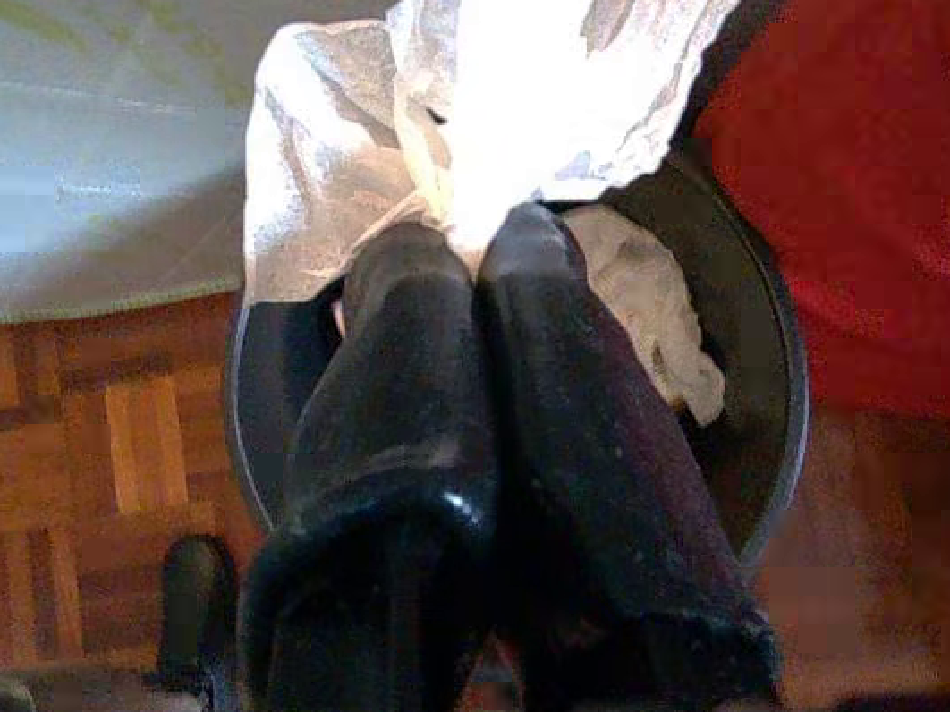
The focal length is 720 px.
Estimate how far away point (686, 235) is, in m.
0.416
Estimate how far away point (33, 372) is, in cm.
74.2
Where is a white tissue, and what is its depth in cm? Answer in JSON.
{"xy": [559, 13], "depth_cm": 9.0}
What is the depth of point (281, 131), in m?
0.109
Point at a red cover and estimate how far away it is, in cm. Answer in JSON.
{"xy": [866, 129], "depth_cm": 23.8}
